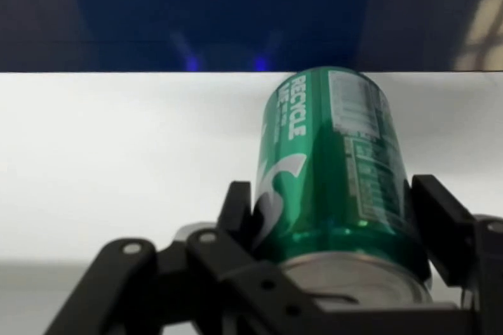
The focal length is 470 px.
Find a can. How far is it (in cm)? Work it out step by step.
Location: (326, 120)
Edges: (258, 214), (406, 177)
Span in the image = sqrt((406 - 258)**2 + (214 - 177)**2) = 153 px
Physical span ~ 5.3 cm
Depth = focal length * physical span / span in the image = 470 * 5.3 / 153 = 16.3 cm
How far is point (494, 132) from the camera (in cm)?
24.6
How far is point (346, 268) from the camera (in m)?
0.127
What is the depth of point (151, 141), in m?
0.267
